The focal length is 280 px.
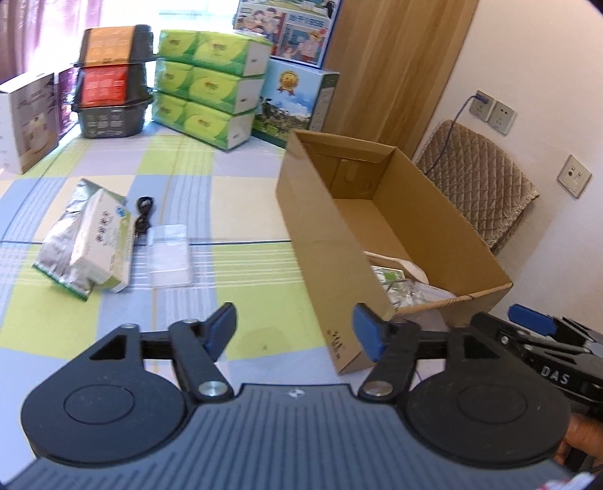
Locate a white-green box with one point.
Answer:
(100,241)

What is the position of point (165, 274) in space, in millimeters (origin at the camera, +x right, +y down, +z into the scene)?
(-164, 44, 325)

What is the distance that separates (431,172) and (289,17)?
0.654 m

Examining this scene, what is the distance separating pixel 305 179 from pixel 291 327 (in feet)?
0.619

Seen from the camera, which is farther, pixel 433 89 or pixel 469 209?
pixel 433 89

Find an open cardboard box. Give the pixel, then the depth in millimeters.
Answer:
[312,233], 345 millimeters

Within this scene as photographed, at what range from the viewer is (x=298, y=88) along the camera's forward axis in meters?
0.554

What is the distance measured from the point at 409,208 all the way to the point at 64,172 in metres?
0.661

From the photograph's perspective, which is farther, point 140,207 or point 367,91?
point 367,91

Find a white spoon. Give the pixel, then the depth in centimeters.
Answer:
(409, 266), 41.6 centimeters

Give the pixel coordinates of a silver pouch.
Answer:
(61, 236)

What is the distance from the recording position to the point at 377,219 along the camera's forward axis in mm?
529

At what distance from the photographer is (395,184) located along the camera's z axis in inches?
19.80

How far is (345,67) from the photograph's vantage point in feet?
2.234

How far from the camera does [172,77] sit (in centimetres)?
52.2

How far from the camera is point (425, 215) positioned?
0.431 metres

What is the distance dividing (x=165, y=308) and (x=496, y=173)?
0.841 m

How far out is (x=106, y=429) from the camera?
38 millimetres

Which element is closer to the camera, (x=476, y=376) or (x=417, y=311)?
(x=476, y=376)

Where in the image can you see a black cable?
(143, 215)

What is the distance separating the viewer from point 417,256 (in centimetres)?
45.2

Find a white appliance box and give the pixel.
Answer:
[26,112]

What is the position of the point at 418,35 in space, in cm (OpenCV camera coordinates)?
(38.1, -63.6, 64.1)
